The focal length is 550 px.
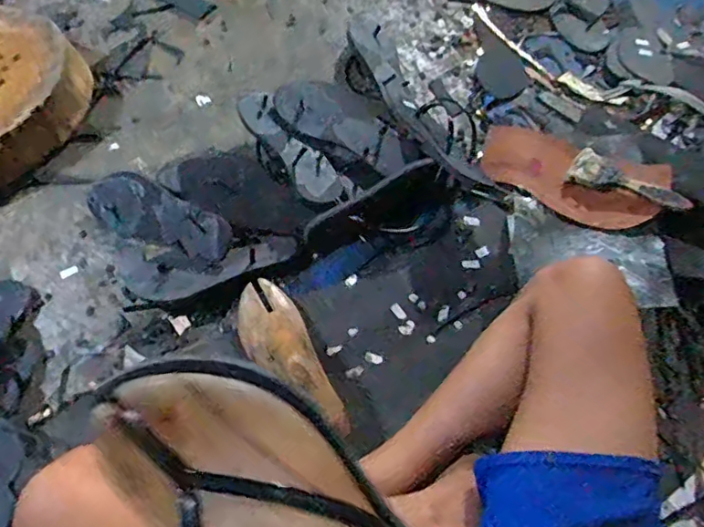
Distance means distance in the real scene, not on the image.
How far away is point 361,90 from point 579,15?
0.447 m

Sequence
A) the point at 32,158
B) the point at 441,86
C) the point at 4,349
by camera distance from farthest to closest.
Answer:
the point at 441,86, the point at 32,158, the point at 4,349

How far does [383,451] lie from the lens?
2.004 feet

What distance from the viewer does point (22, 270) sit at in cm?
78.9

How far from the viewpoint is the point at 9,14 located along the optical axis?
2.996 ft

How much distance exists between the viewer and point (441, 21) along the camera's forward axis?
1027 millimetres

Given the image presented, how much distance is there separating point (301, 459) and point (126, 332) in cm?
57.9

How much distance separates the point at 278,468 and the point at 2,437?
1.600 ft

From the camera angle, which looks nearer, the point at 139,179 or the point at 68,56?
the point at 139,179

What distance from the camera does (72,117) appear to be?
0.885 meters

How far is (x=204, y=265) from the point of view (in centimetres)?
78.3

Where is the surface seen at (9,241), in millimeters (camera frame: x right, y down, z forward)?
(-513, -33, 813)

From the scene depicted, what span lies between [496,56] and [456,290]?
0.464 meters

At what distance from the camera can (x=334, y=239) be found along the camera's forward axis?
787 millimetres

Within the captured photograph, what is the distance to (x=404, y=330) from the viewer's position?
743mm

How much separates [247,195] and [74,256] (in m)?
0.273

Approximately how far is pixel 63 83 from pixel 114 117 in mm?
89

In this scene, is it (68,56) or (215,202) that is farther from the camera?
(68,56)

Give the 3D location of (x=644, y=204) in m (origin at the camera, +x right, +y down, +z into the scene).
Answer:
(0.370, -0.075, 0.704)

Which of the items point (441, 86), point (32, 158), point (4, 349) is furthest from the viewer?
point (441, 86)

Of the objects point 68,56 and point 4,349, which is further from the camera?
point 68,56

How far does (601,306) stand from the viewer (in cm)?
66.3

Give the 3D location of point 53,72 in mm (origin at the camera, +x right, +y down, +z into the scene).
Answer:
(-479, -307, 868)
